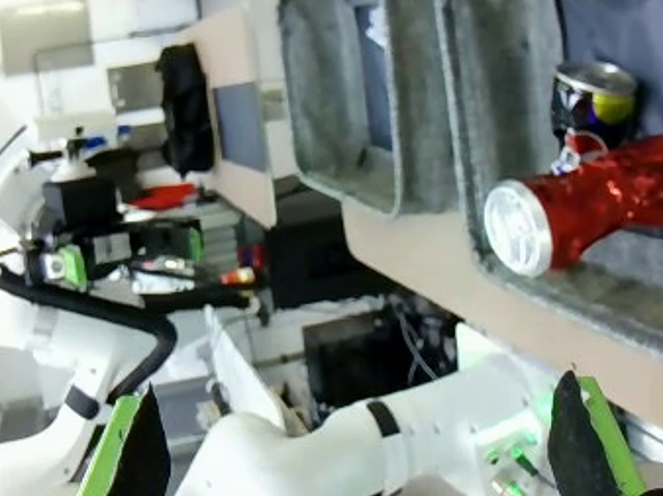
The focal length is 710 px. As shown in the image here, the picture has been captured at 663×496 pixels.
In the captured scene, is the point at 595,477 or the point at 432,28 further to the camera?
the point at 432,28

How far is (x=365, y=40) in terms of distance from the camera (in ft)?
2.545

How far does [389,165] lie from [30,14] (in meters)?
5.168

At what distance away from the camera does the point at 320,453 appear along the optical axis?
78.2cm

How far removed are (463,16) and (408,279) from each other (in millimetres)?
395

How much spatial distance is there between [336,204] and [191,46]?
828mm

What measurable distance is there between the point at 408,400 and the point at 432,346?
5.543 feet

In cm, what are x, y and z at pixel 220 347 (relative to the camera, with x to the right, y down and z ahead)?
(-39.3, 35.9, 253.4)

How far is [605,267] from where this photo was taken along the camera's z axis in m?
0.473

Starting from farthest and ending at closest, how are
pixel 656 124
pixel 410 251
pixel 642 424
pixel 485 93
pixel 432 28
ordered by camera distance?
pixel 410 251, pixel 642 424, pixel 432 28, pixel 485 93, pixel 656 124

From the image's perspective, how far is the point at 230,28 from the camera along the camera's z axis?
194.8 cm

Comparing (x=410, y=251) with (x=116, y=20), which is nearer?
(x=410, y=251)

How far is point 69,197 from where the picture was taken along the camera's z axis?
57.9cm

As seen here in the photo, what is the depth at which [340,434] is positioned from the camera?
81.0cm

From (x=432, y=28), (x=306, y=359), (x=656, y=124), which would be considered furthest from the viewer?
(x=306, y=359)

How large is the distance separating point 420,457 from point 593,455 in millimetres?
737

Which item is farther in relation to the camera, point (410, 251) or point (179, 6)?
point (179, 6)

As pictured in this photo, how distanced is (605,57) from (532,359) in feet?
1.631

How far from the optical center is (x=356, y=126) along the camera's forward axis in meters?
0.835

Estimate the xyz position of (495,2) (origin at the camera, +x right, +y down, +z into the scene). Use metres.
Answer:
(0.115, -0.169, 0.472)

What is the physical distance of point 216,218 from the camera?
2.233 meters

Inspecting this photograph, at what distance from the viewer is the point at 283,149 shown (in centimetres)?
194.1

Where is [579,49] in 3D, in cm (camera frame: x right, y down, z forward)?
(16.7, -13.0, 44.9)
